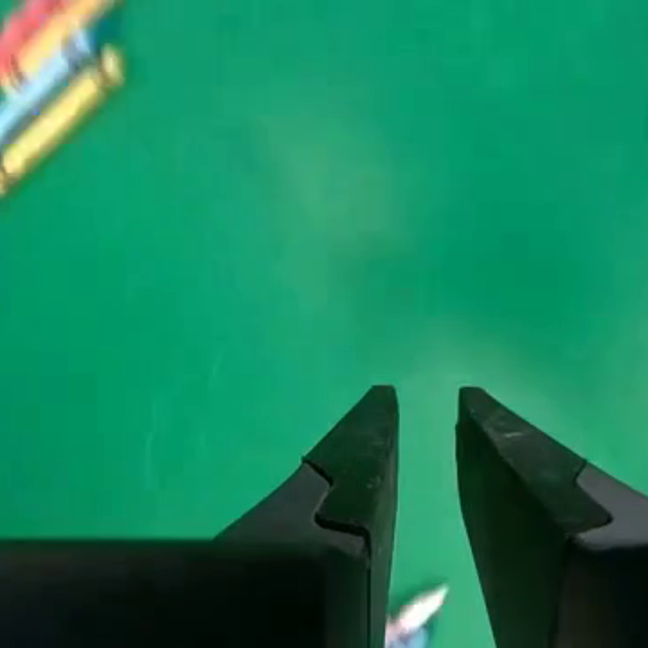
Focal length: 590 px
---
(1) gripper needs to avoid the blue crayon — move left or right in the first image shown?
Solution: Right
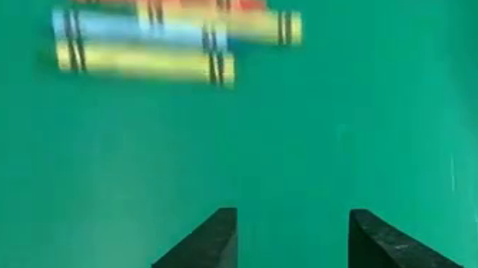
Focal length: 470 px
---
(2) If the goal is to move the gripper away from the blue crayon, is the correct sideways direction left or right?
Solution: Right
